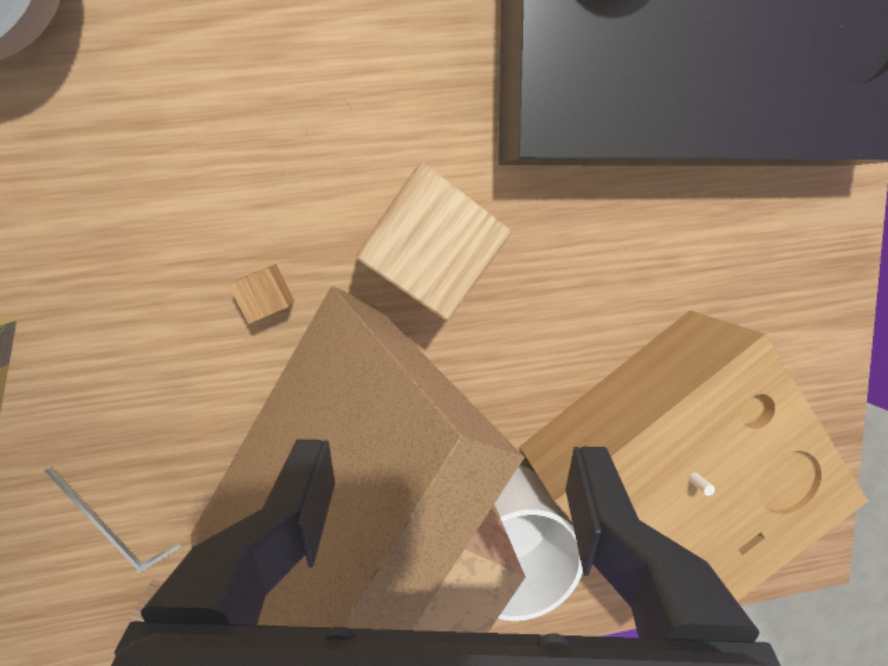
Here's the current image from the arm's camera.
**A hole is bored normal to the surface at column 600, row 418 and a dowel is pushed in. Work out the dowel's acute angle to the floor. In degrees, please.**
0°

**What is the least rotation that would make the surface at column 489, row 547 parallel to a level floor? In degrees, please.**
90°

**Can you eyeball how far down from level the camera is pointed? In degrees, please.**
74°

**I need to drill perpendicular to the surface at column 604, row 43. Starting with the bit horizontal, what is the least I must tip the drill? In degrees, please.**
90°

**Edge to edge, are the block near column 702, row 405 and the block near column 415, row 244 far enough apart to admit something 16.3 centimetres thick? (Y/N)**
N

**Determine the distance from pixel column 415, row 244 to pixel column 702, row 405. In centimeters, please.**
14.1 centimetres

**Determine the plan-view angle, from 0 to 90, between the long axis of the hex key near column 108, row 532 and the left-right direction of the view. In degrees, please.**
60°

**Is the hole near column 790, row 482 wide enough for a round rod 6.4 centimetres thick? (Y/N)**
N

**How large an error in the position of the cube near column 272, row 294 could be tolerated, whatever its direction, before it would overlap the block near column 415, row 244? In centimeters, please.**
3.7 centimetres

